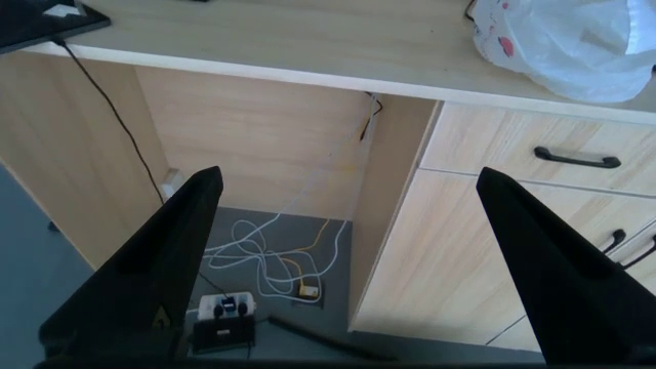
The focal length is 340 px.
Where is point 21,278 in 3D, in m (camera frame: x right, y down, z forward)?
(-1.028, 0.301, 1.123)

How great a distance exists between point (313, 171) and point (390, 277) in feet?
1.66

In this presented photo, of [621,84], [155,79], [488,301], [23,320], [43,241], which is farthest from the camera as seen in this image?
[43,241]

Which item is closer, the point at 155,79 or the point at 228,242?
the point at 155,79

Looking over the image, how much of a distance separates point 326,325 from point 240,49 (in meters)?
0.93

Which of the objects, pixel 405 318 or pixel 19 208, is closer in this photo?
pixel 405 318

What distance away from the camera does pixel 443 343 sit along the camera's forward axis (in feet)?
3.50

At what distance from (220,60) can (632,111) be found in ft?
1.75

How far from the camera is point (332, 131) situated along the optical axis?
103.5 cm

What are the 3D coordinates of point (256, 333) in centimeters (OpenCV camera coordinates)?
(-22.2, 46.4, 107.4)

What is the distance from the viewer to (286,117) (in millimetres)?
1011

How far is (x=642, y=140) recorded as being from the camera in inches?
18.55

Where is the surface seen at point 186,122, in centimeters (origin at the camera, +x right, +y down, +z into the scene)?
(-43.8, -20.8, 104.8)

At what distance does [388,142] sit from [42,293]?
1.22 meters

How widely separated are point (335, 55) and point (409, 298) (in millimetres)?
650

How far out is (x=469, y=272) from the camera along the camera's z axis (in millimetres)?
752

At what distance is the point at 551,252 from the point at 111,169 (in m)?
1.02

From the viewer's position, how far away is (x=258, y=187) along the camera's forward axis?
124.9 centimetres

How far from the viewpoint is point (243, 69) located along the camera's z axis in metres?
0.42

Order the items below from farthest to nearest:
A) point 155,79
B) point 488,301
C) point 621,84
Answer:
point 155,79 > point 488,301 > point 621,84

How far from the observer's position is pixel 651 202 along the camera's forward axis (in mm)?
557

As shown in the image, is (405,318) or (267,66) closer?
(267,66)

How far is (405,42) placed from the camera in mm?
507
